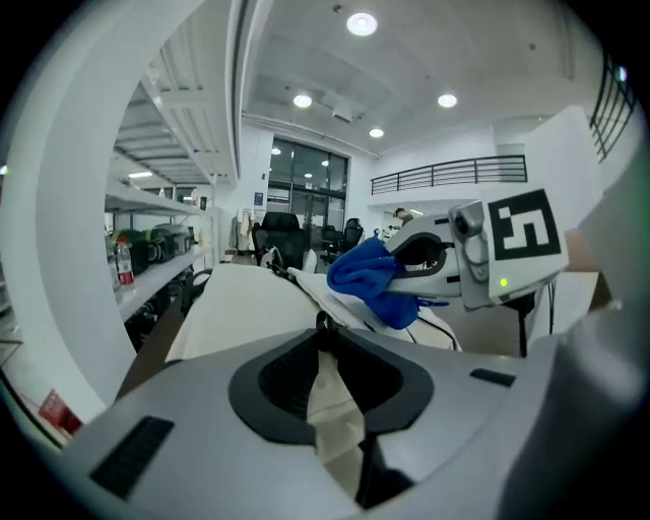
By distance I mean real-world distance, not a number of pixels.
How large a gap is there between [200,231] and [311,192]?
516.4 cm

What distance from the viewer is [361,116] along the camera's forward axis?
4.551 m

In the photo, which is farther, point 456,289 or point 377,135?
point 377,135

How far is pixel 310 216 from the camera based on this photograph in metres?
6.293

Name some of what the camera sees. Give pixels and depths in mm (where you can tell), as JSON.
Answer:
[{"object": "cream backpack fabric", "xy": [331, 380]}, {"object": "cloth", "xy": [372, 279], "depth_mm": 164}]

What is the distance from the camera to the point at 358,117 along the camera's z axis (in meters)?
4.618

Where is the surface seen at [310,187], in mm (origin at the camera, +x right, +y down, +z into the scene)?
(-625, -2776, 6030)

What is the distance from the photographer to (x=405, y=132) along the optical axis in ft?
16.025

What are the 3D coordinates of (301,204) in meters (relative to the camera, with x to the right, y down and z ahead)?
(-0.987, -2.026, 6.033)

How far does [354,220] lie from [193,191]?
2181mm

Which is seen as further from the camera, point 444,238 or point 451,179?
point 451,179

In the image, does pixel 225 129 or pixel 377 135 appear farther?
pixel 377 135

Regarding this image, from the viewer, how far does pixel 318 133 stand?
5032 millimetres

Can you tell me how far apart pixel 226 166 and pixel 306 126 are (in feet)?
12.669

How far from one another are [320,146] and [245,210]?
4.057 meters

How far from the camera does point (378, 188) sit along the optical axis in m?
6.677

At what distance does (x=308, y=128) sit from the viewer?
4701mm

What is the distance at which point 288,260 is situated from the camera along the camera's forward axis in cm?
140.3
